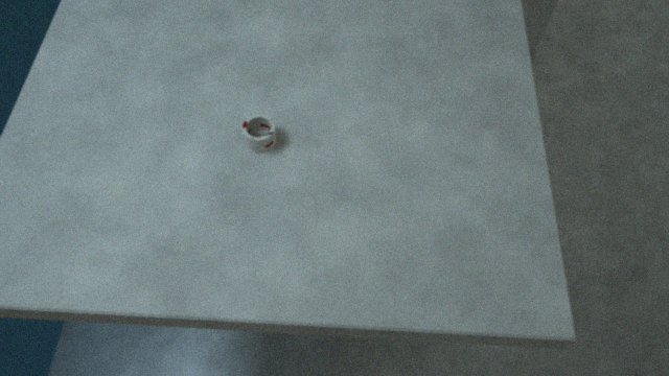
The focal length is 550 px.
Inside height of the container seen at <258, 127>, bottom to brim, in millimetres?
19 millimetres

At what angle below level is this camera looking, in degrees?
60 degrees

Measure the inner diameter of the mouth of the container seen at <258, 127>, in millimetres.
23 millimetres

